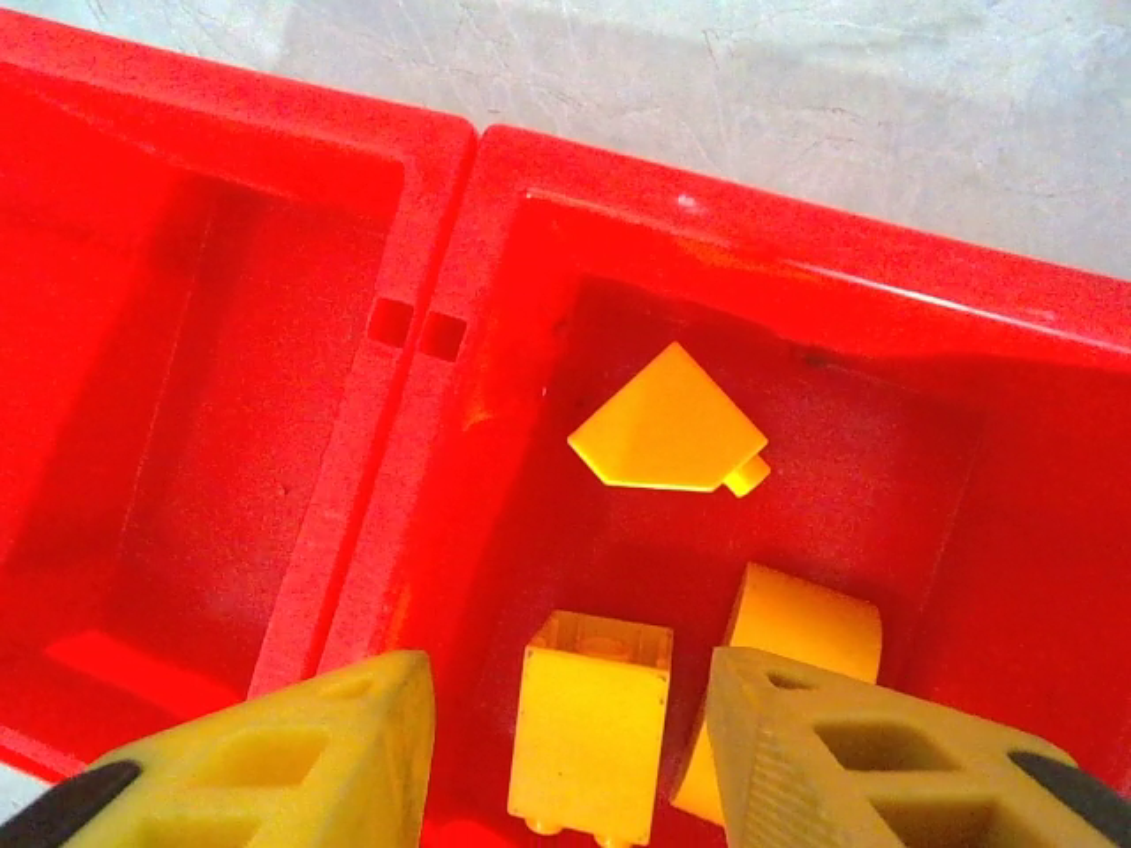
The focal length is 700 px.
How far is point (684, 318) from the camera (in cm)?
17.4
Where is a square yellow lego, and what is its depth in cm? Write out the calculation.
Position in the image: (592, 725)
Edge pixels: (516, 720), (662, 739)
Size in pixels = sqrt((662 - 516)^2 + (739 - 720)^2) = 147 px
True size: about 3.2 cm
Depth = focal length * true size / size in pixels = 700 * 3.2 / 147 = 15.2 cm
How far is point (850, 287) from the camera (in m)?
0.100
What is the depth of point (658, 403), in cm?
14.7
